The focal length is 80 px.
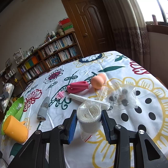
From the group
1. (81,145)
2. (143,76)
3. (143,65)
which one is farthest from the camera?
(143,65)

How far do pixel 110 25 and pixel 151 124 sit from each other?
6.328ft

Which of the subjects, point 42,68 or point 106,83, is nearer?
point 106,83

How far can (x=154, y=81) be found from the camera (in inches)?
6.70

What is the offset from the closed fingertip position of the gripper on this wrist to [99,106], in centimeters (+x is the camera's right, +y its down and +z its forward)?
(1.1, -1.6, -1.8)

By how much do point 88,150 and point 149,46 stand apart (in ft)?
4.480

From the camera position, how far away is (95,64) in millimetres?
391

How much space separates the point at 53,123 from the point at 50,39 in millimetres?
1682

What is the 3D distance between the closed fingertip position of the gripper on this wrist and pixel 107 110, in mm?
61

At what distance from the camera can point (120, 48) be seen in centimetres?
138.5

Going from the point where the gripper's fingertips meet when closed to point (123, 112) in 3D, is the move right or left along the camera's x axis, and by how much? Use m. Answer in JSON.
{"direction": "right", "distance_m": 0.075}

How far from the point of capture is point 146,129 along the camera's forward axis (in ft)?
0.313

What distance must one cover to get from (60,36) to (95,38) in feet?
2.479

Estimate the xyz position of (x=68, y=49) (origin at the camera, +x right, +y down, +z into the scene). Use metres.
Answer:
(-0.322, -0.716, 1.511)

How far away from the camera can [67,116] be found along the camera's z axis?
0.632 feet

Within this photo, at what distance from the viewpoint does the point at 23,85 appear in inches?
66.37

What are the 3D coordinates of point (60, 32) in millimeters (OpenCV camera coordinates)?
(-492, -1072, 1335)

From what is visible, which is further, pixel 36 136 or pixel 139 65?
pixel 139 65

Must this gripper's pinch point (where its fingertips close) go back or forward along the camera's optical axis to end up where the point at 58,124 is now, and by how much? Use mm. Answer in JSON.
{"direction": "forward", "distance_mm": 55}

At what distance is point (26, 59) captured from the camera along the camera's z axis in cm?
148.5

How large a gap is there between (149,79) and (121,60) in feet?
0.587

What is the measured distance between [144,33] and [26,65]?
2.457m

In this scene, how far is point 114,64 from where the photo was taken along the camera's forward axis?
0.325 m

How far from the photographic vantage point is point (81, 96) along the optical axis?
0.776 feet

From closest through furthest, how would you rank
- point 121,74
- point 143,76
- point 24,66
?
point 143,76, point 121,74, point 24,66

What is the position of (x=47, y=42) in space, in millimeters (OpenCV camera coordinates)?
(-759, -859, 1364)

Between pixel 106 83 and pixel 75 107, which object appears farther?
pixel 106 83
